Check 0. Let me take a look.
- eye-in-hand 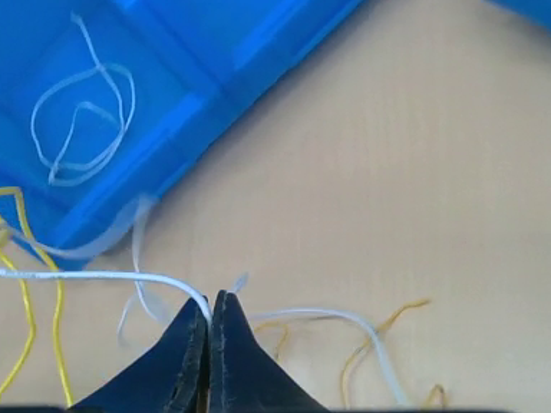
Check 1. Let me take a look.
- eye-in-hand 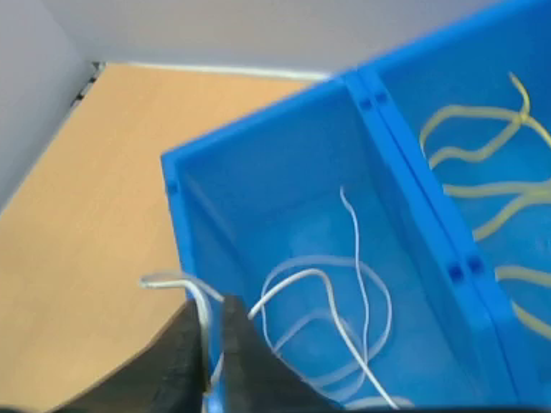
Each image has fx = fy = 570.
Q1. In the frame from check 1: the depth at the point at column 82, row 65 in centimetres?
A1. about 73.9 cm

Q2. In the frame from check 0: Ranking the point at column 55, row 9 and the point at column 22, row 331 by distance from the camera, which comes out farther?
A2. the point at column 55, row 9

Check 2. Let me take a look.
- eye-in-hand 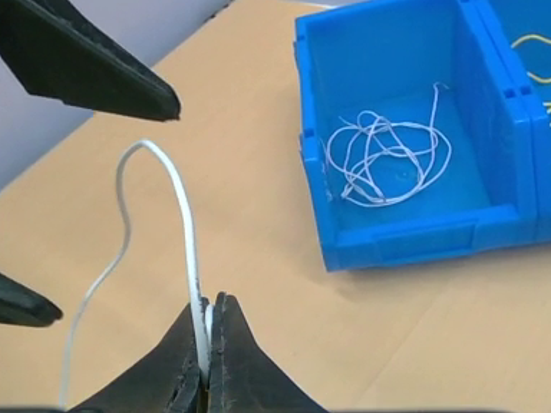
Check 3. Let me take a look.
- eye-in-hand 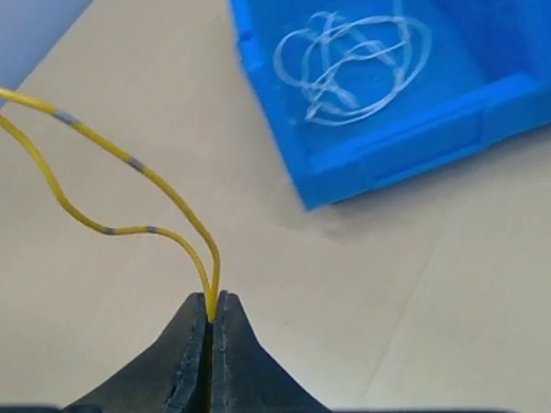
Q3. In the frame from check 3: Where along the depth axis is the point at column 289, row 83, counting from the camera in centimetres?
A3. about 44.5 cm

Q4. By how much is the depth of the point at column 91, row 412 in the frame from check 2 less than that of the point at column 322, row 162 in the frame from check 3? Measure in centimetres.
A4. 25.6 cm

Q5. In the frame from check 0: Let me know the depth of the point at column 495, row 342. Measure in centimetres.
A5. about 27.6 cm

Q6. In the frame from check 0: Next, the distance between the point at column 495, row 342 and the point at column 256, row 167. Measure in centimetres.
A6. about 17.4 cm

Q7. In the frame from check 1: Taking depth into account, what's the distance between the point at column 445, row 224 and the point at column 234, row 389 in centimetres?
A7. about 24.7 cm

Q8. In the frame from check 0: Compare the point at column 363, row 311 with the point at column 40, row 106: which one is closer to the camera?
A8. the point at column 363, row 311

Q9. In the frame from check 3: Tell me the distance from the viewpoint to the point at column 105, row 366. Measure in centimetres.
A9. about 36.3 cm

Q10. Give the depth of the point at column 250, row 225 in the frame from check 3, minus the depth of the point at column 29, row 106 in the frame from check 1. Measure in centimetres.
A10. -28.7 cm

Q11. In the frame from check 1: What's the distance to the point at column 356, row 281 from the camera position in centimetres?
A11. about 42.8 cm

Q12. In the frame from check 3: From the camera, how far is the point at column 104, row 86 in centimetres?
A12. about 56.4 cm

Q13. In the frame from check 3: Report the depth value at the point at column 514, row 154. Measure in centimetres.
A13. about 35.3 cm

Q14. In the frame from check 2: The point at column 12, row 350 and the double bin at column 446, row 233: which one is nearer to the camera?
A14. the double bin at column 446, row 233

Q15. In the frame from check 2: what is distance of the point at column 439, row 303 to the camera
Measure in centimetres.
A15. about 43.5 cm

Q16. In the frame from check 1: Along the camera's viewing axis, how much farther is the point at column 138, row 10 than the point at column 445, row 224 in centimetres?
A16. about 30.7 cm

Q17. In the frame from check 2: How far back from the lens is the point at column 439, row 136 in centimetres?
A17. about 54.6 cm

